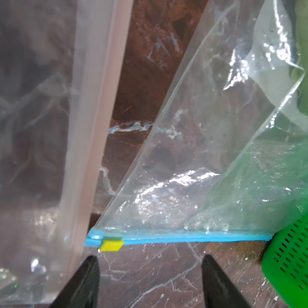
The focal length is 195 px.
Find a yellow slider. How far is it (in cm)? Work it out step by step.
Position in the image: (111, 245)
Opposite edges: (101, 245), (122, 245)
Size in the image = 122 - 101 = 21 px
Physical size ≈ 1.4 cm
Depth = focal length · physical size / size in the image = 195 · 1.4 / 21 = 13.0 cm
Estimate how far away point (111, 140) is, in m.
0.109
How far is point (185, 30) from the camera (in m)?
0.108
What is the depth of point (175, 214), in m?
0.157
